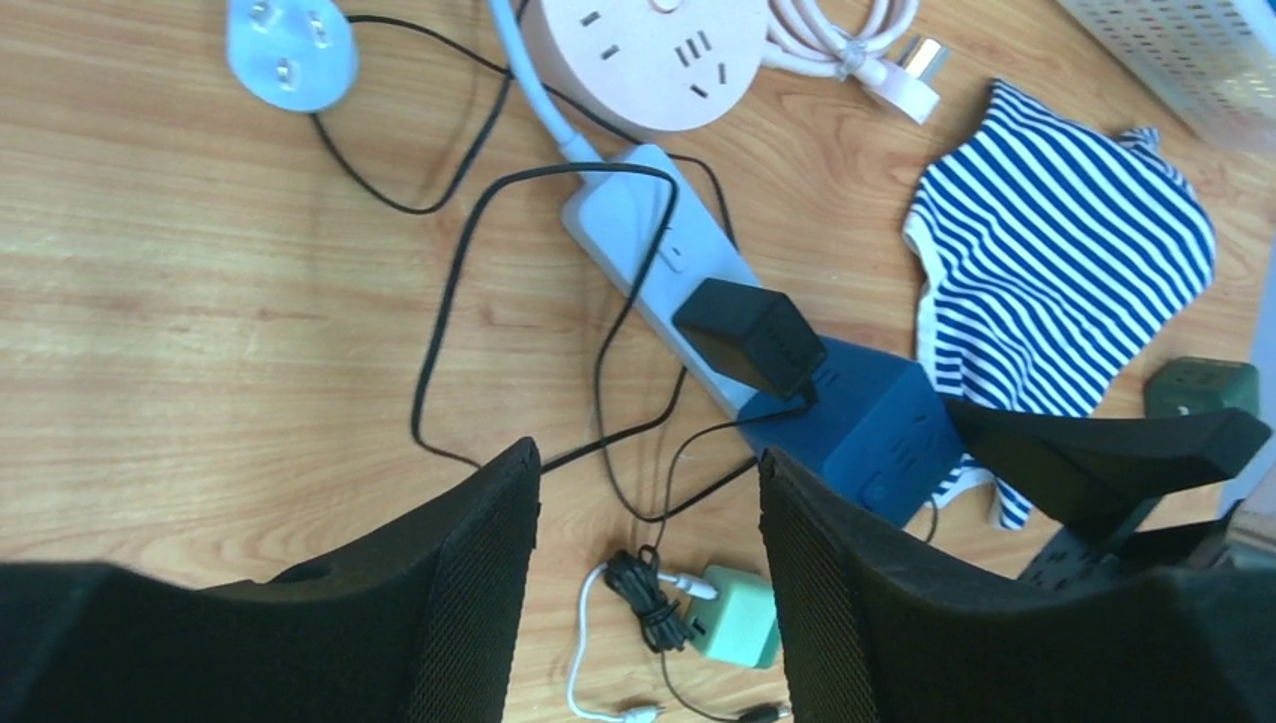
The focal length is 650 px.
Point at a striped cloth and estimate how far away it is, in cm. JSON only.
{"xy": [1061, 232], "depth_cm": 40.0}
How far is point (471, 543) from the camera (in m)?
0.09
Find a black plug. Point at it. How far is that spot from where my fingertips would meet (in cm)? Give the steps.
Where the fingertips would meet: at (646, 449), depth ≈ 14.9 cm
Black plug: at (742, 324), depth ≈ 22.5 cm
Forward = object depth - fingertip depth = 22.5 - 14.9 = 7.6 cm
Right of the fingertips ≈ 3.3 cm
Down from the fingertips ≈ -3.4 cm
Distance = sqrt(forward^2 + right^2 + down^2) = sqrt(7.6^2 + 3.3^2 + (-3.4)^2) = 9.0 cm
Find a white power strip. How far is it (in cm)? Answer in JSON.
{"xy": [613, 210], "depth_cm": 24.3}
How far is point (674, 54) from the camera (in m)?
0.25
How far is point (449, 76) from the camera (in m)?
0.23
